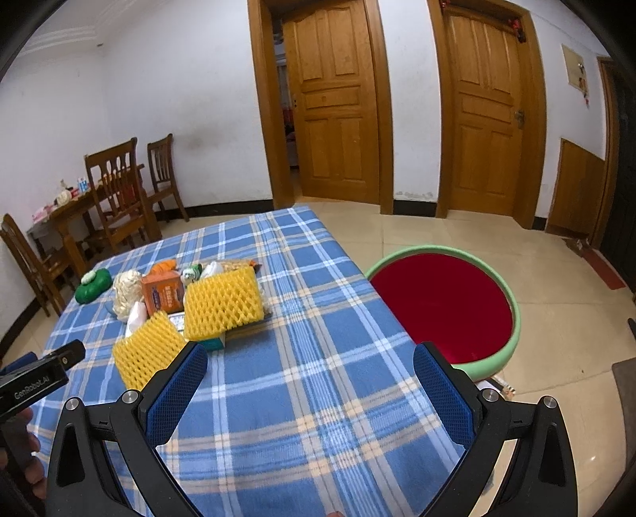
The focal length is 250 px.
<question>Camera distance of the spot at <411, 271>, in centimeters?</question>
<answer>Measured from the camera, the spot at <411, 271> is 39.3 centimeters away.</answer>
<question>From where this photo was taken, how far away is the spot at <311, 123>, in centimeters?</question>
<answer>The estimated depth of the spot at <311, 123> from the camera is 188.1 centimeters.</answer>
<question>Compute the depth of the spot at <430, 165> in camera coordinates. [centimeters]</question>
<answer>The depth of the spot at <430, 165> is 152.6 centimeters.</answer>
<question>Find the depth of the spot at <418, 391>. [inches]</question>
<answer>The distance between the lens and the spot at <418, 391> is 6.5 inches.</answer>
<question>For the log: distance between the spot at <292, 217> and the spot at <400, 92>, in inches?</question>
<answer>The straight-line distance between the spot at <292, 217> and the spot at <400, 92> is 59.0 inches.</answer>
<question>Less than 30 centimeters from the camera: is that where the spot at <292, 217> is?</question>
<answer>no</answer>
